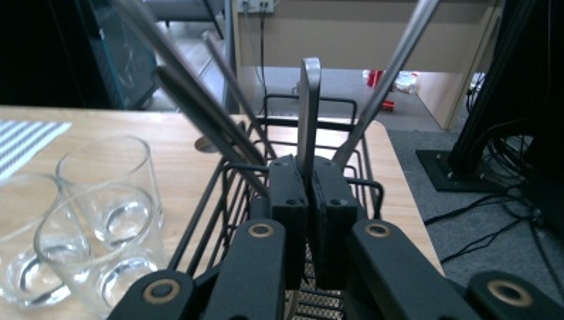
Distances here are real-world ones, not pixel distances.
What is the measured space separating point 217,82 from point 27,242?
2.199 meters

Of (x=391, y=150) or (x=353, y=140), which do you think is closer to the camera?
(x=353, y=140)

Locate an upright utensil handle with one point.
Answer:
[309,105]

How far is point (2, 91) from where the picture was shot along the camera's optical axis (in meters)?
1.287

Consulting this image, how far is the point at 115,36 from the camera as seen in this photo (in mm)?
1539

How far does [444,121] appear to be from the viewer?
1.774 m

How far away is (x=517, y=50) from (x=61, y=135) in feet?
4.399

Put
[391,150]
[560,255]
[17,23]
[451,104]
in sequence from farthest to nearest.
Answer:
1. [451,104]
2. [17,23]
3. [560,255]
4. [391,150]

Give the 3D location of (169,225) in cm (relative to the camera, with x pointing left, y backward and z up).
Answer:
(11.4, -30.9, -6.7)

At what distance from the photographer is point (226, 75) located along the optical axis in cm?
19.9

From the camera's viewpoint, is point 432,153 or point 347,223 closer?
point 347,223

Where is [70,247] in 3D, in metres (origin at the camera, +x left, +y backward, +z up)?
(0.154, -0.218, -0.063)

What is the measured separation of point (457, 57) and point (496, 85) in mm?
466

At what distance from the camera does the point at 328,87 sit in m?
2.232

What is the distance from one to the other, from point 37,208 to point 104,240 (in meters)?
0.060

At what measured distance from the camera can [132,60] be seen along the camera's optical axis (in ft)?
5.634

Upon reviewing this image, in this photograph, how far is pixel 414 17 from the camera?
18.9 cm

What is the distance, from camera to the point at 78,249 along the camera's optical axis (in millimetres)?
229
